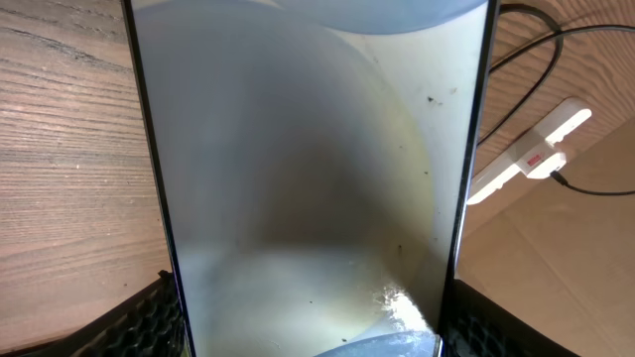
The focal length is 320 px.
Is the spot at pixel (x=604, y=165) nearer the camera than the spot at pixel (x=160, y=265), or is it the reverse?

the spot at pixel (x=160, y=265)

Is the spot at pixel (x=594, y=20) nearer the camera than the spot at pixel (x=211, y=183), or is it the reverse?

the spot at pixel (x=211, y=183)

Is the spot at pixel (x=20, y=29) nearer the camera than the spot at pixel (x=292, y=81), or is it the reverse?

the spot at pixel (x=292, y=81)

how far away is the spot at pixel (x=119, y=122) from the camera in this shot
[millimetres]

about 175 mm

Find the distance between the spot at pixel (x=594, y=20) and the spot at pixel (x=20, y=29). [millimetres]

about 420 mm

